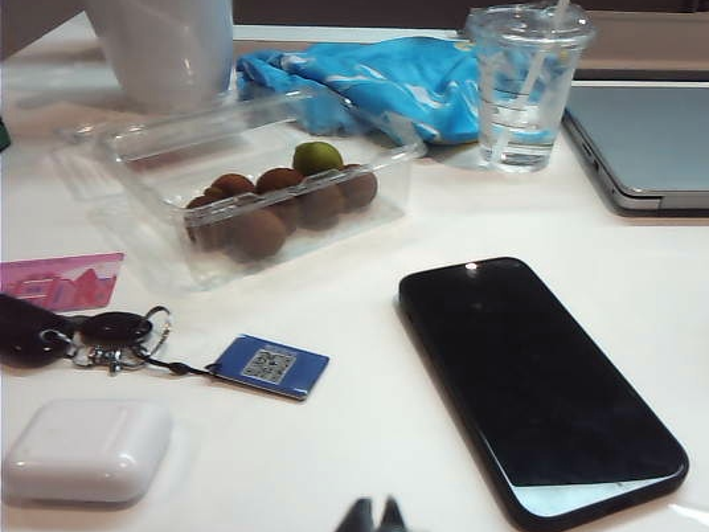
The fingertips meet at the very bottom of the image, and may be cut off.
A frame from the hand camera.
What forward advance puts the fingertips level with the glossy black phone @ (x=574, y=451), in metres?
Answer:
0.121 m.
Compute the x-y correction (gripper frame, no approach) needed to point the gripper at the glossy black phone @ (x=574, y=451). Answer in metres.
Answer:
0.066 m to the right / 0.104 m down.
